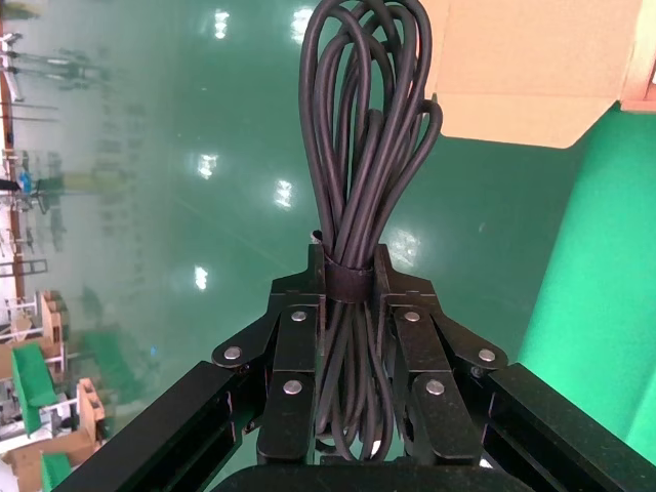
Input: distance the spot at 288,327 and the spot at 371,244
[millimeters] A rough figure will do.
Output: Approx. 48 millimetres.
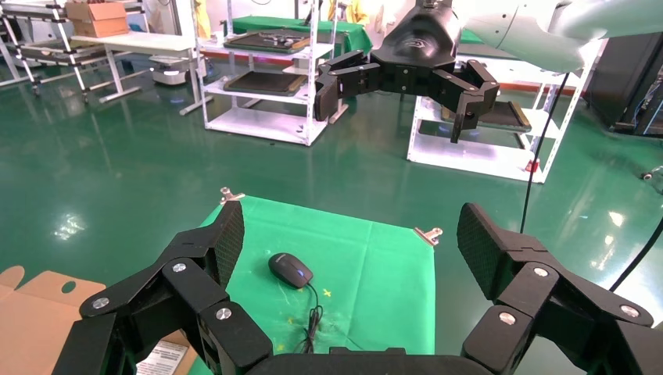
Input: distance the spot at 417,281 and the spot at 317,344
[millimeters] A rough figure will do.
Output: Approx. 252 millimetres.
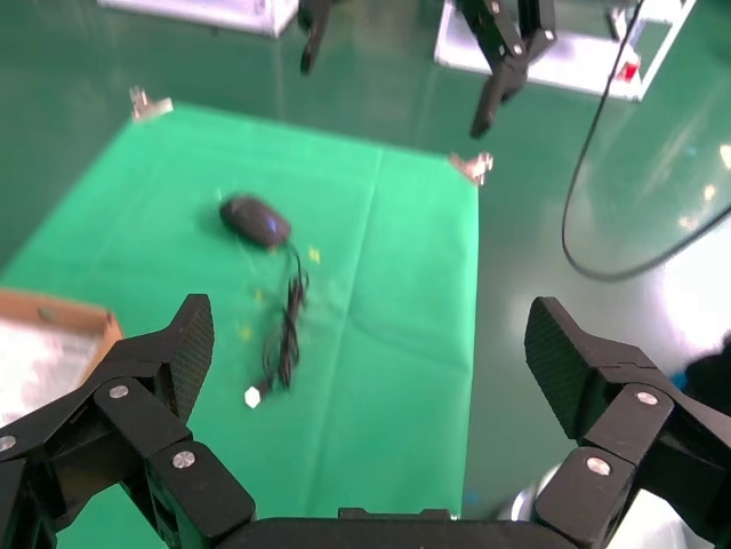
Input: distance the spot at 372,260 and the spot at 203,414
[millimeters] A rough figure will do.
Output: Approx. 282 millimetres.
